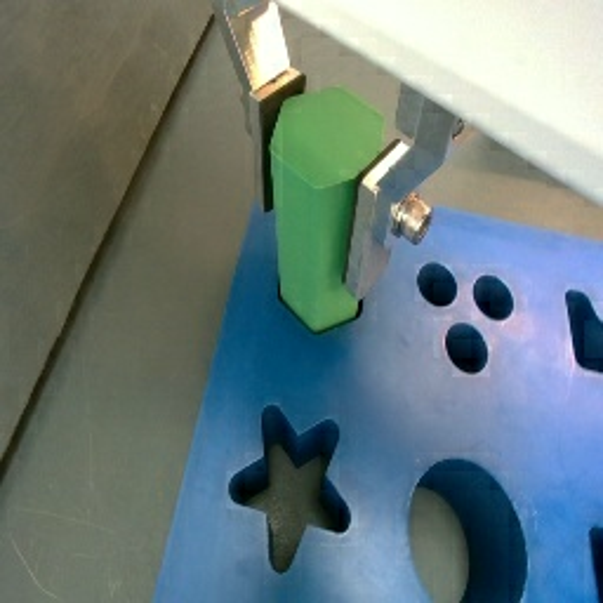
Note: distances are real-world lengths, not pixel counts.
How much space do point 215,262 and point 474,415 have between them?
166 mm

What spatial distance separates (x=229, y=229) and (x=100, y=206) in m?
0.086

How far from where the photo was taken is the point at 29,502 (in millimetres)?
188

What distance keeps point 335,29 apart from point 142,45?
0.246 m

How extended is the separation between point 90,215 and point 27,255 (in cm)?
4.5

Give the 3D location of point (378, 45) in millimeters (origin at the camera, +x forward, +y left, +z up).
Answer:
(78, -18, 41)

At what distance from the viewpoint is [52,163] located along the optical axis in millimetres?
215

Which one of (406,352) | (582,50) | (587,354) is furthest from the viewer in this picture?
(587,354)

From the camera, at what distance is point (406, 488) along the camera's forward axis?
144 millimetres

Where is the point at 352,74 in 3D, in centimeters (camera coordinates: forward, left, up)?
(31.7, -5.0, 14.9)

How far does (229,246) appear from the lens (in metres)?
0.248

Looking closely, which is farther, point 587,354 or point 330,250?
point 587,354

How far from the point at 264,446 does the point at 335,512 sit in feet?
0.129

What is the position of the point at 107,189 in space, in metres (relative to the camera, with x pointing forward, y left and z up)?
(0.249, 0.127, 0.058)

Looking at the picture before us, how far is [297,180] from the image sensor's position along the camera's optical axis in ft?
0.413

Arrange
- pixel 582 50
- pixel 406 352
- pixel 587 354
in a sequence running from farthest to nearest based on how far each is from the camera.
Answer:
pixel 587 354 → pixel 406 352 → pixel 582 50

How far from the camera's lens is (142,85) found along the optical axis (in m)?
0.273

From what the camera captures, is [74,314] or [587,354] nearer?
[587,354]

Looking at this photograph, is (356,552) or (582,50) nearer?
(582,50)

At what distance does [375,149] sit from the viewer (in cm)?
12.7

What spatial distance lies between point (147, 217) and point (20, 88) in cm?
8.6

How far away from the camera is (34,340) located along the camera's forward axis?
0.675ft

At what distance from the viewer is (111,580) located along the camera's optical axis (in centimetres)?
17.5
